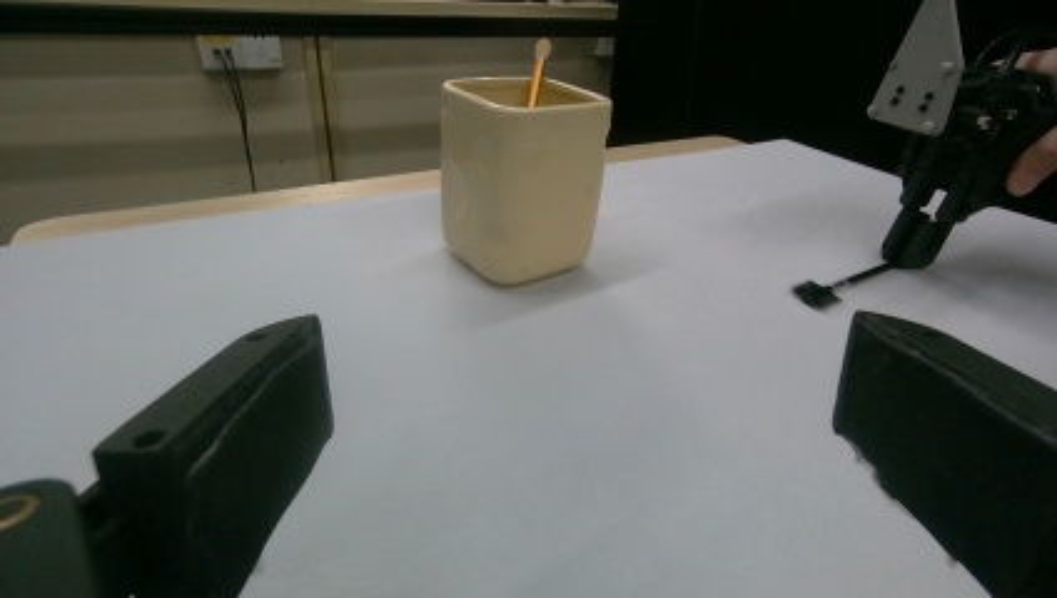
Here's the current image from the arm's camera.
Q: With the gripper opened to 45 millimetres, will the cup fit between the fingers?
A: nope
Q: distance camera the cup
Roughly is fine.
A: 294 millimetres
